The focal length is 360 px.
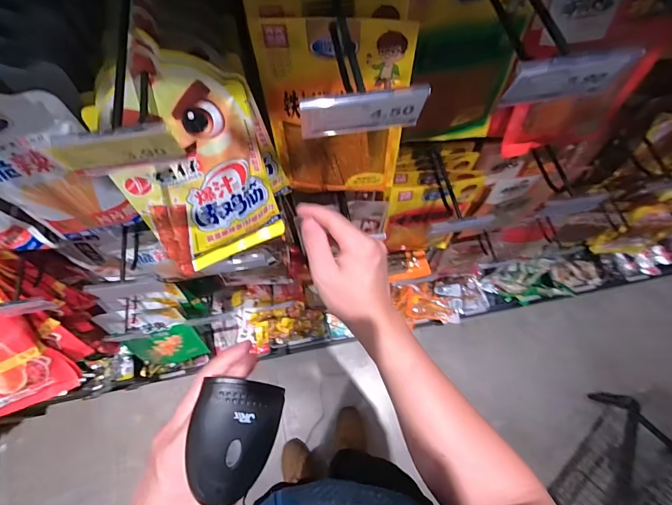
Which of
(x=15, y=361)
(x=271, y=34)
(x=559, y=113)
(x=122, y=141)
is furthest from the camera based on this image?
(x=15, y=361)

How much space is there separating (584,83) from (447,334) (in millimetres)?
1519

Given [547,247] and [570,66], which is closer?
[570,66]

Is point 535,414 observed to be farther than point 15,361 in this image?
Yes

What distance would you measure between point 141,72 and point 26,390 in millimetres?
663

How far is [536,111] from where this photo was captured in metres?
0.542

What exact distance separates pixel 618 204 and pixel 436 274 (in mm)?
529

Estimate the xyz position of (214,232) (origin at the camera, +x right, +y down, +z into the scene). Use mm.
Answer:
(-164, -27, 492)

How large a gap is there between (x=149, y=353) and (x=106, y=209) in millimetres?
669

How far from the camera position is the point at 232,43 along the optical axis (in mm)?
419

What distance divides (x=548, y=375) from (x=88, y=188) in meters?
1.661

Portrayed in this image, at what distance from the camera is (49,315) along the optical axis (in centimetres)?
70.2

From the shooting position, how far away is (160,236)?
473 millimetres

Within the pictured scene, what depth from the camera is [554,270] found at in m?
1.437

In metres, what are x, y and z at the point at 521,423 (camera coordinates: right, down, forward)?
(0.807, 0.743, 1.583)

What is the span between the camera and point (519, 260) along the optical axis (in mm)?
1307

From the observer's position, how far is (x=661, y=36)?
0.447 meters

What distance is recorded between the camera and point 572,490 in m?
1.380

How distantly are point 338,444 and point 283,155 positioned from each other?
3.884 ft

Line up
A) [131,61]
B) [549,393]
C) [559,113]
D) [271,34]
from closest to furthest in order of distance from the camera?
1. [131,61]
2. [271,34]
3. [559,113]
4. [549,393]

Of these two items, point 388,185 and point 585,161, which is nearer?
point 388,185

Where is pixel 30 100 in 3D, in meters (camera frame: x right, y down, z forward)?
(-0.284, -0.141, 0.338)

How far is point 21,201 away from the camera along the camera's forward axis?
1.436 ft
